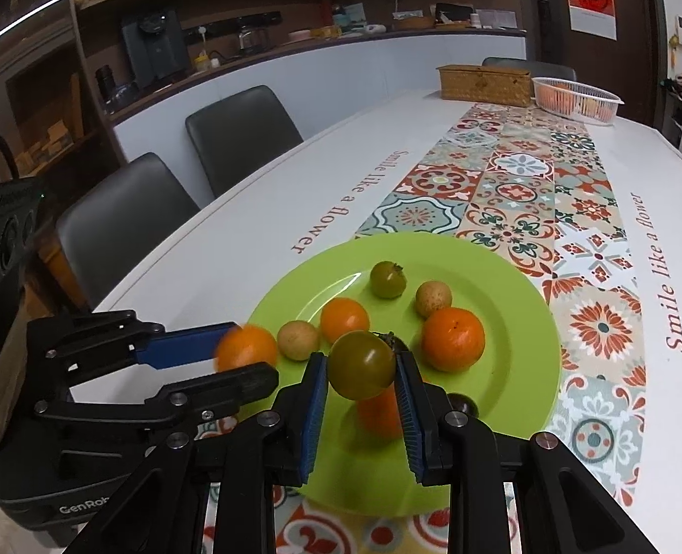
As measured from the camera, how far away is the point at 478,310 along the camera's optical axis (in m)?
0.203

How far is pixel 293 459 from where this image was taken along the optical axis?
0.221 ft

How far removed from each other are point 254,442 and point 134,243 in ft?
2.583

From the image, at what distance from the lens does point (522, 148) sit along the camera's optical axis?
15.88 inches

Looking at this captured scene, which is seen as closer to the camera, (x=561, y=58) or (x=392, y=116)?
(x=392, y=116)

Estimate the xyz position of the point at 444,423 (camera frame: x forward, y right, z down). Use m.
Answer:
(0.074, 0.028, 0.040)

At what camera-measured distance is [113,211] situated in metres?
0.618

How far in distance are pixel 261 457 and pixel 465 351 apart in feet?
0.431

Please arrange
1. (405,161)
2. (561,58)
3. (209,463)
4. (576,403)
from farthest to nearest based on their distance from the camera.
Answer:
(561,58), (405,161), (576,403), (209,463)

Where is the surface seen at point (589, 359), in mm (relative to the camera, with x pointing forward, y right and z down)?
(155, 170, 58)

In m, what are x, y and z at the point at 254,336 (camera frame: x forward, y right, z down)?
(0.155, -0.046, 0.031)

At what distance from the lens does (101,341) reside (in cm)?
11.3

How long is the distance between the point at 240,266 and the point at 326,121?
4.008 feet

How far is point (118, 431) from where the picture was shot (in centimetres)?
7.3

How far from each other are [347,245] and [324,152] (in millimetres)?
335

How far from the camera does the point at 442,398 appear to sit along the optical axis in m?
0.087

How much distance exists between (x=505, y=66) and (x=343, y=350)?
1156 mm

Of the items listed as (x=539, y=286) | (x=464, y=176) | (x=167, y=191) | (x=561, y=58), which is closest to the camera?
(x=539, y=286)

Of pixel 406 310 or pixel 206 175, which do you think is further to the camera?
pixel 206 175

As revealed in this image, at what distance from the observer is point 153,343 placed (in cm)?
12.8

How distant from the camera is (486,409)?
0.149 meters

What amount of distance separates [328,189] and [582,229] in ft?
1.065

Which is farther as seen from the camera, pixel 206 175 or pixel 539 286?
pixel 206 175
